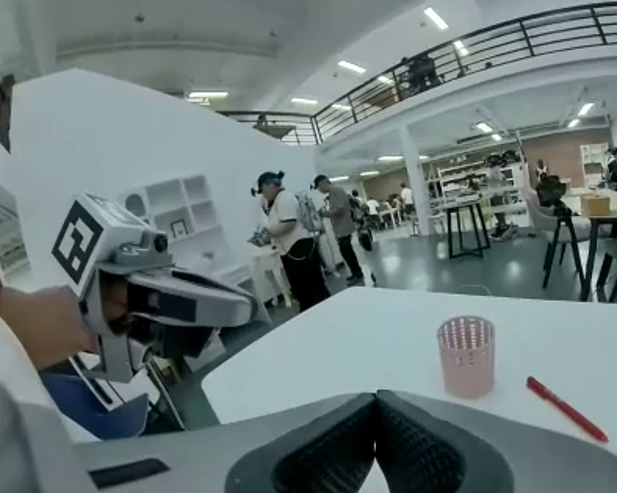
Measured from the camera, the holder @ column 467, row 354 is 0.24 metres away.
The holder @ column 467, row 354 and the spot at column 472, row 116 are 5.48 metres apart.
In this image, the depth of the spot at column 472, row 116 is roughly 3.80 metres.
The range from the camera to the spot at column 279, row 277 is 3.16 metres.
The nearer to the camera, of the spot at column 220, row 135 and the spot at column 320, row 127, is the spot at column 220, row 135.
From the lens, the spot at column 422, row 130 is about 4.47 metres away.
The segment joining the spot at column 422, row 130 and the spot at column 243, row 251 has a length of 4.30 metres.
